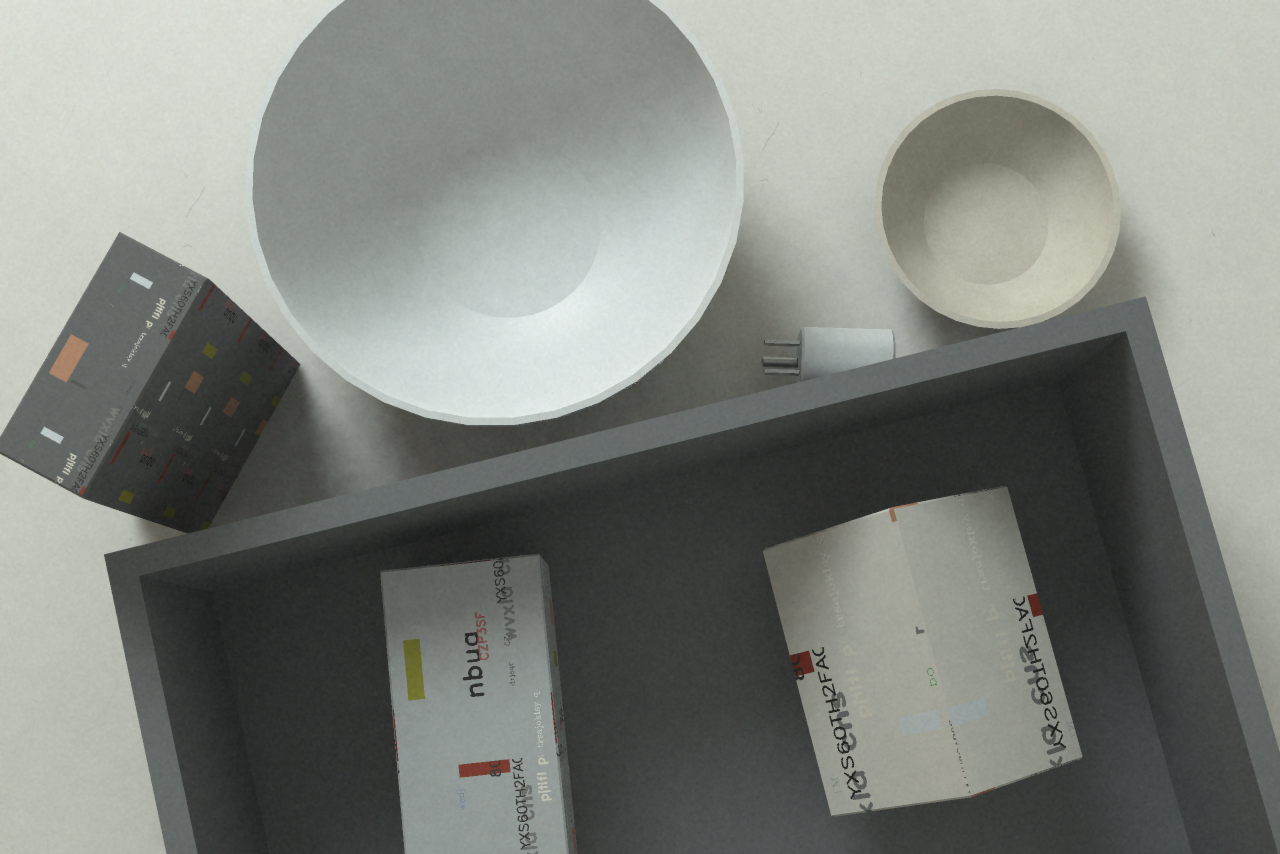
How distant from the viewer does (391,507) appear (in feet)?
2.248

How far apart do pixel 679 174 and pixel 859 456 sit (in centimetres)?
14.5

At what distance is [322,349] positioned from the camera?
73.3 cm

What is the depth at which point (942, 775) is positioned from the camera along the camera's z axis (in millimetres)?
695

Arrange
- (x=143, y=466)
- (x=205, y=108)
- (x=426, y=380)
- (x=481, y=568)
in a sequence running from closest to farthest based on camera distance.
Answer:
1. (x=143, y=466)
2. (x=481, y=568)
3. (x=426, y=380)
4. (x=205, y=108)

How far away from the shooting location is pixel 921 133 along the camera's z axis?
80.3 centimetres

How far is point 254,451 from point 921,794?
322 mm

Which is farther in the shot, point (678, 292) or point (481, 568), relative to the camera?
point (678, 292)

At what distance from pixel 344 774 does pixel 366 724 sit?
0.023m

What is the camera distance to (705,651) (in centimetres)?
79.4

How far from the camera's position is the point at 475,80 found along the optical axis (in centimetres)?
81.5

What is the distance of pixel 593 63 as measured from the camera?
2.634 feet

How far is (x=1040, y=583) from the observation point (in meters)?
0.797

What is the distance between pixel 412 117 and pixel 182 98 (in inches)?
4.24

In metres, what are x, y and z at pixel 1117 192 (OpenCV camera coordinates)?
(0.204, -0.100, 0.792)

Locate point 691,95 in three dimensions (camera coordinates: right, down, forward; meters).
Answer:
(0.022, -0.139, 0.774)

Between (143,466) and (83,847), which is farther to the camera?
(83,847)
